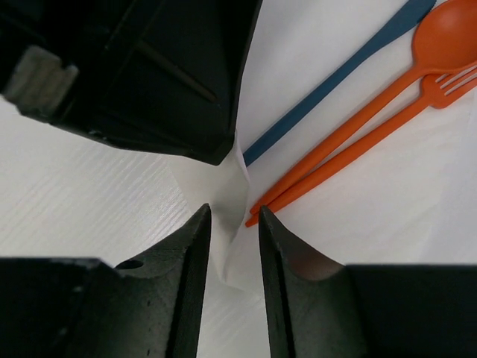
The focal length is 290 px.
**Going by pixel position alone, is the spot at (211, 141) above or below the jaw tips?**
Above

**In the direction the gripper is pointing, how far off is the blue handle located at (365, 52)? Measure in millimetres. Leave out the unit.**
89

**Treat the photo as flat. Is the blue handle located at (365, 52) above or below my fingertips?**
Above

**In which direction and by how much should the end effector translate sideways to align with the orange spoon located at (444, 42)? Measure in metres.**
right: 0.124

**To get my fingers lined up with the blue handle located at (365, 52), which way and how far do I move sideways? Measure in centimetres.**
right: 7.8

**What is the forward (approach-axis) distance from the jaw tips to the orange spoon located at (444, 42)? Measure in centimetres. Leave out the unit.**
9.0

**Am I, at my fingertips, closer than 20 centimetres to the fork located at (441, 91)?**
Yes

